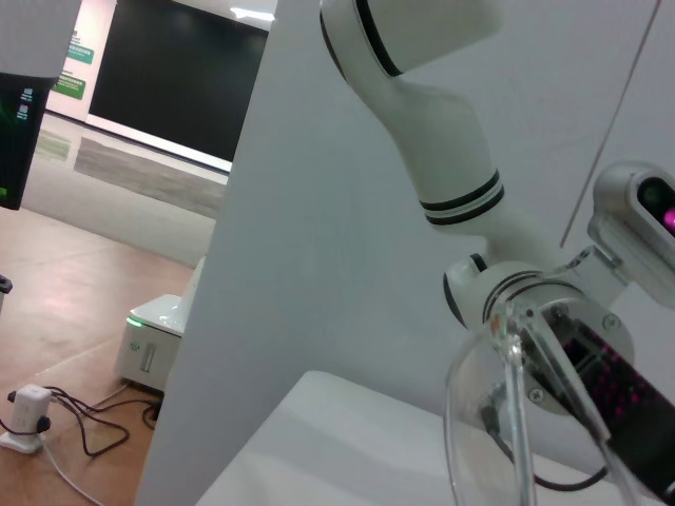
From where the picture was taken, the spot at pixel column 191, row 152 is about 614.0 cm away.
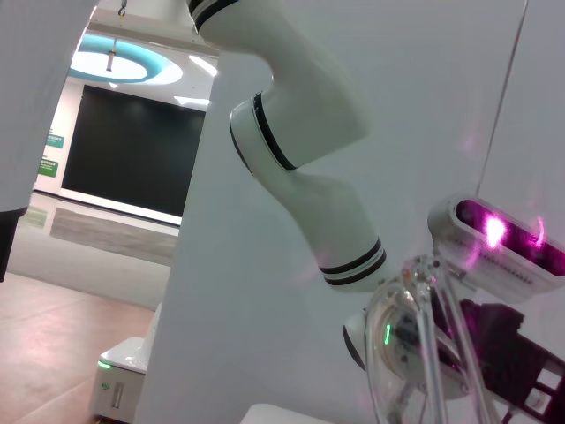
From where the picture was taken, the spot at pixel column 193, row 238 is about 79.2 cm away.
